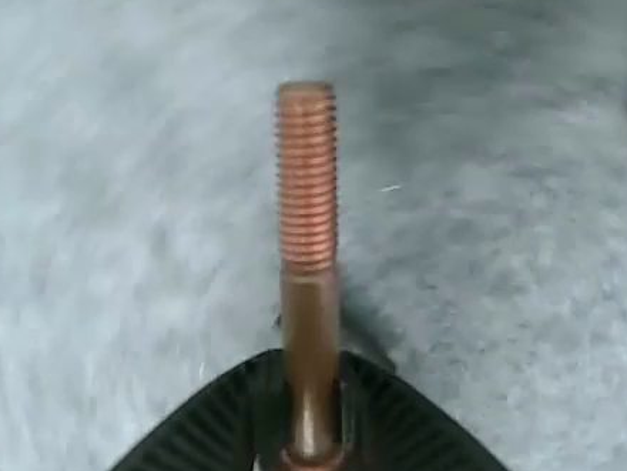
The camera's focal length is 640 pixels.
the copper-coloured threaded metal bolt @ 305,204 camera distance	11 cm
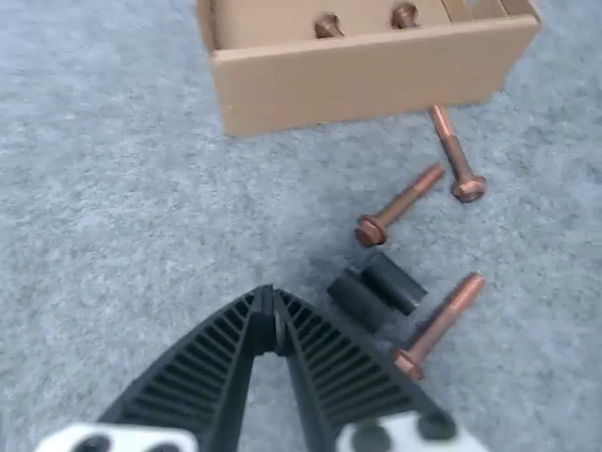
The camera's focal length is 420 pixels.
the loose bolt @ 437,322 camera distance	23 cm
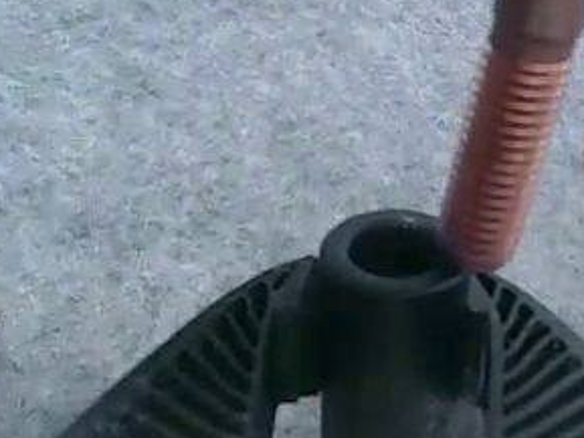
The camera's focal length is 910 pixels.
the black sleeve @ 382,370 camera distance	12 cm
